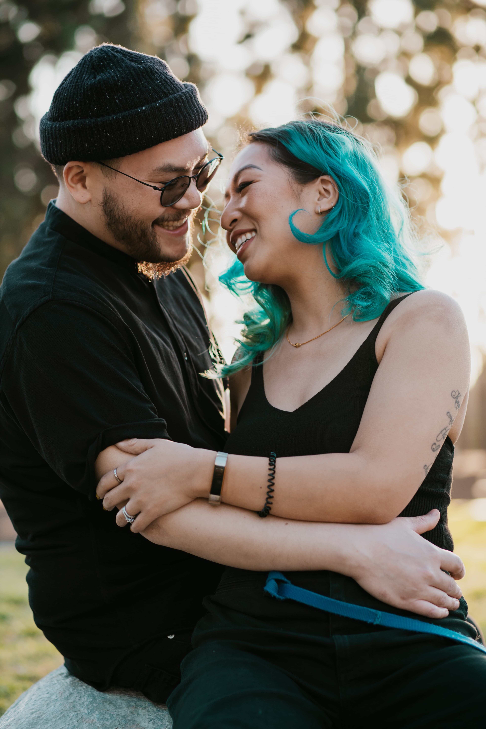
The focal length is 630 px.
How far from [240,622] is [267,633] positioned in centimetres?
13

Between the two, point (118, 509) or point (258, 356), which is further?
point (258, 356)

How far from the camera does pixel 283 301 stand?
316cm

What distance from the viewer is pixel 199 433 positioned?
2801 millimetres

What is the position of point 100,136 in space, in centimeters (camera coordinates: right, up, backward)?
(-60, 95, -264)

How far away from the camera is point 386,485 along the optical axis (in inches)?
83.0

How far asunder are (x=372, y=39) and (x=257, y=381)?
31.7ft

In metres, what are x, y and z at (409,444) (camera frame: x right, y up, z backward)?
(0.56, -0.27, -2.13)

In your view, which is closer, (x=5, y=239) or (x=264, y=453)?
(x=264, y=453)

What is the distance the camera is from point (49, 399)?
217 centimetres

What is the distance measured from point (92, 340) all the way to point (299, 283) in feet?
3.38

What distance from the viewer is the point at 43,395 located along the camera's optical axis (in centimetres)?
218

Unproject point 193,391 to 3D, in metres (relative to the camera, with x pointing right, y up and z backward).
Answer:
(-0.23, -0.12, -2.89)

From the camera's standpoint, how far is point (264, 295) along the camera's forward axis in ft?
10.6

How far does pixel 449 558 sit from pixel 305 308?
1225mm

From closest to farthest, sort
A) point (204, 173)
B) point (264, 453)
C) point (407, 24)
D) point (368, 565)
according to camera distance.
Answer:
point (368, 565)
point (264, 453)
point (204, 173)
point (407, 24)

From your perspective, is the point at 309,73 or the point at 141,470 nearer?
the point at 141,470

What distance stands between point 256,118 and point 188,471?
6.55 feet

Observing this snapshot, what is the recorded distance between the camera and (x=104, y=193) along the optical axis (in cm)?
277

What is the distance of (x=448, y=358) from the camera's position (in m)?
2.21

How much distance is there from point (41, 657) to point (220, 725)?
3.59m

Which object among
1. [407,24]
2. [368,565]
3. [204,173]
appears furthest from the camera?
[407,24]

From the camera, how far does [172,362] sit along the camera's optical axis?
278 centimetres
